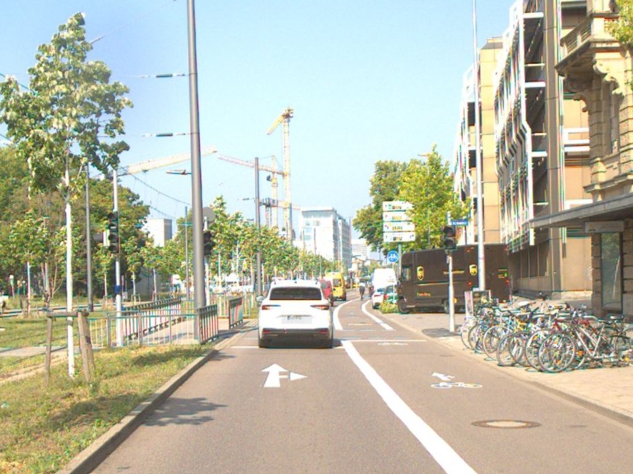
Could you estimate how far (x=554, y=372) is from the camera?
59.4ft

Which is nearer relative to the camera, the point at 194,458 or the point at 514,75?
the point at 194,458

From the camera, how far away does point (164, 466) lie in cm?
926

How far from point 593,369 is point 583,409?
15.4 ft

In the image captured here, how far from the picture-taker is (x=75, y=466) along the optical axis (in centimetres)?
840

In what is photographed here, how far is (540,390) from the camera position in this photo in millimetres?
15778

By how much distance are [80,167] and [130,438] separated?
298 inches

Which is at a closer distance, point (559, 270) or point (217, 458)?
point (217, 458)

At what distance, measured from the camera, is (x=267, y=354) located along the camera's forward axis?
24.1 meters

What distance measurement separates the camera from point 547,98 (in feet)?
219

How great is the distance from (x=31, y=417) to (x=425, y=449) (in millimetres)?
5024

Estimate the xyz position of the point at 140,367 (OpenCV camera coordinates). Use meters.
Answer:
(-3.19, 2.25, 19.75)

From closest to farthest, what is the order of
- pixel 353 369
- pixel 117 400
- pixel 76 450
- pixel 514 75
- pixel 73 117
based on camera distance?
pixel 76 450, pixel 117 400, pixel 73 117, pixel 353 369, pixel 514 75

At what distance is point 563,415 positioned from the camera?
12791 mm

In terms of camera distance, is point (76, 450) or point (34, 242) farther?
point (34, 242)

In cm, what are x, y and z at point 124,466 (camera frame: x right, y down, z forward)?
(-162, 185, 915)

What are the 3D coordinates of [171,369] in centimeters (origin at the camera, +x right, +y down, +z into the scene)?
(-239, 208, 1798)

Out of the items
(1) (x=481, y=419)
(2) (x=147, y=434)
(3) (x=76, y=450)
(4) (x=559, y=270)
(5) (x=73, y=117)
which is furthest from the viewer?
(4) (x=559, y=270)

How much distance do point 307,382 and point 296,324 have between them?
822 centimetres

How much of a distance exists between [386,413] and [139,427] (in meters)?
3.09

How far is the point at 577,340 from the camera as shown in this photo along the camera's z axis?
18508mm

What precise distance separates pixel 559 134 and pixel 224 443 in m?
57.1

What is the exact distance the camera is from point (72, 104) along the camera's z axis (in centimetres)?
1688
